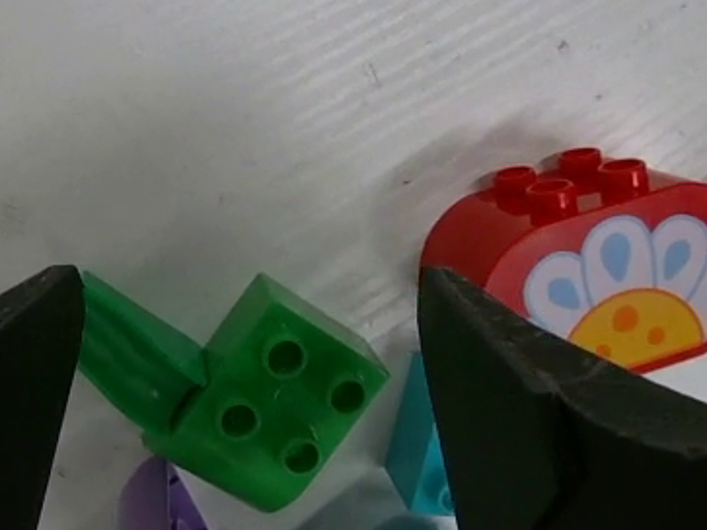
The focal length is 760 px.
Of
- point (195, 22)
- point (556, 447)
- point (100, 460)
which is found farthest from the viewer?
point (100, 460)

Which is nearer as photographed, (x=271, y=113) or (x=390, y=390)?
(x=271, y=113)

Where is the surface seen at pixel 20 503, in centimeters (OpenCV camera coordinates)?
(-5.0, 3.6, 11.3)

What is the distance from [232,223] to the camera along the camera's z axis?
165mm

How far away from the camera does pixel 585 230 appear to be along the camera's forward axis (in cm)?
15.2

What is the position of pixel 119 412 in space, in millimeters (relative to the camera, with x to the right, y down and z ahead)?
(-53, 33, 171)

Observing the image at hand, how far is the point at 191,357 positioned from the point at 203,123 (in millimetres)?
49

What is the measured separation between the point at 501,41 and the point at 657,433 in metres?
0.117

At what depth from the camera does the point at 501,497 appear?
10.0 cm

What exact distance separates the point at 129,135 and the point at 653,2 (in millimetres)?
121

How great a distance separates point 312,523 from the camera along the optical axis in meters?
0.192

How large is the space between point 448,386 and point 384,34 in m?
0.078

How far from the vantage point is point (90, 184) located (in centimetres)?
15.4

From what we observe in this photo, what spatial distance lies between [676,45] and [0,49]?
150mm

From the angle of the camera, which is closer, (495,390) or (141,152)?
(495,390)

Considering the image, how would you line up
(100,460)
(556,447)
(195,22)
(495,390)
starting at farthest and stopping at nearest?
1. (100,460)
2. (195,22)
3. (495,390)
4. (556,447)

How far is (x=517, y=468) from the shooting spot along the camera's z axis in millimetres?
93

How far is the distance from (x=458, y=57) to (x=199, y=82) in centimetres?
5.7

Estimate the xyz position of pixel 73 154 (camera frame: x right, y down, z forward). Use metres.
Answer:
(-0.058, -0.023, 0.152)

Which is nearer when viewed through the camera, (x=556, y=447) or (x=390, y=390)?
(x=556, y=447)

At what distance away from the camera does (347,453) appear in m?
0.189

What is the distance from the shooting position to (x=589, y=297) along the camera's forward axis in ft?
0.512

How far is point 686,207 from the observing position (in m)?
0.156
